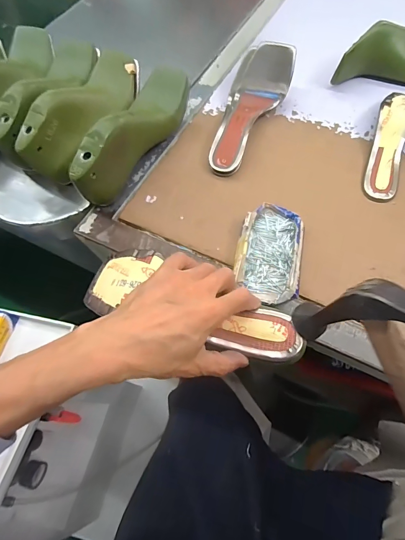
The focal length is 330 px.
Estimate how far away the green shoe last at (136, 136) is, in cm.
49.0
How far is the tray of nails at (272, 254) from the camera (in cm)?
42.1
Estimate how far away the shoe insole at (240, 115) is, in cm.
52.8
